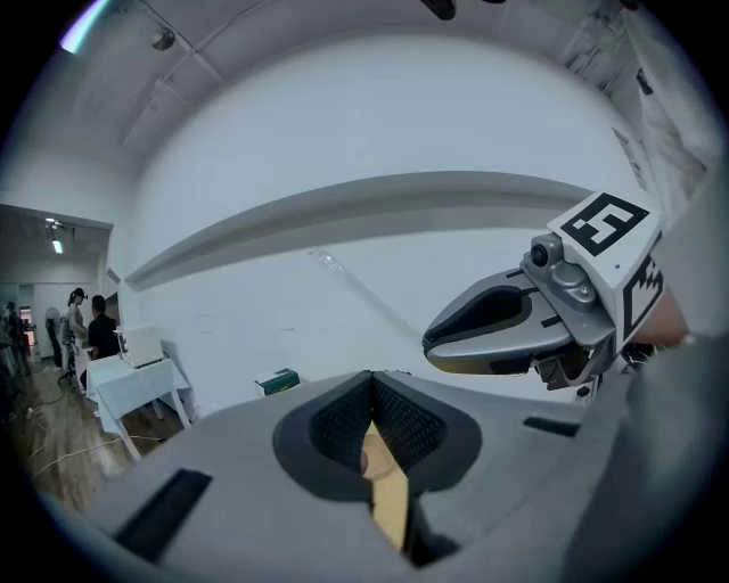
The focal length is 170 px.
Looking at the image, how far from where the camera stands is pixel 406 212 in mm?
613

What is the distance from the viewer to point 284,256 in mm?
689

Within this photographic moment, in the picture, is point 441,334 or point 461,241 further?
point 461,241

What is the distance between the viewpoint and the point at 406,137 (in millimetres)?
452

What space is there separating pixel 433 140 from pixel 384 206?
0.962ft

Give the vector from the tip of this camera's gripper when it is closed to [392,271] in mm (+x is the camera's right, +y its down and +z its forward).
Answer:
(88, -120, 516)

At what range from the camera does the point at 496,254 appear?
567 millimetres

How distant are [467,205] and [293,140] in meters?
0.724

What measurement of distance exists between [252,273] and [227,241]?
262 millimetres

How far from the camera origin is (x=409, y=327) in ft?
2.033

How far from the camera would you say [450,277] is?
0.595 m

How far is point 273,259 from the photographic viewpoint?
697 millimetres

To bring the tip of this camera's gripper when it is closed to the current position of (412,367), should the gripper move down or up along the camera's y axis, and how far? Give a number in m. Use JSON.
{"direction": "down", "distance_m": 0.247}

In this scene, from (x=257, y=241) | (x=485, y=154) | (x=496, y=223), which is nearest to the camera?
(x=485, y=154)

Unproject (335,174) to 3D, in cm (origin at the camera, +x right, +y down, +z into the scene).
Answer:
(-9.9, -37.1, 48.9)

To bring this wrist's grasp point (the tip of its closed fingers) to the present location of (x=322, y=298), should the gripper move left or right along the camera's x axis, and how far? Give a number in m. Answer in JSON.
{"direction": "left", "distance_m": 0.180}

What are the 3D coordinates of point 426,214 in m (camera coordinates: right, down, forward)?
(0.228, -0.285, 0.602)

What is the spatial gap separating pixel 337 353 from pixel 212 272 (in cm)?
81.7

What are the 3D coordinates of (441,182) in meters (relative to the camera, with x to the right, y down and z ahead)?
(0.259, -0.370, 0.510)

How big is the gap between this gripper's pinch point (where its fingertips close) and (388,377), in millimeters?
14

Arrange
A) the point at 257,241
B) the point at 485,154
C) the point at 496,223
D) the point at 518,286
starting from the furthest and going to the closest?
the point at 257,241, the point at 496,223, the point at 485,154, the point at 518,286

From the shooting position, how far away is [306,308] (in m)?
0.680

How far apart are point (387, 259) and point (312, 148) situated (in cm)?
49.4

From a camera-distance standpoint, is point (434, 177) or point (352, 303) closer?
point (434, 177)

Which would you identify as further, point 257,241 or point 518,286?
point 257,241

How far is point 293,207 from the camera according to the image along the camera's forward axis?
0.602 m

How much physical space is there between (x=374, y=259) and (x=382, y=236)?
9.2 centimetres
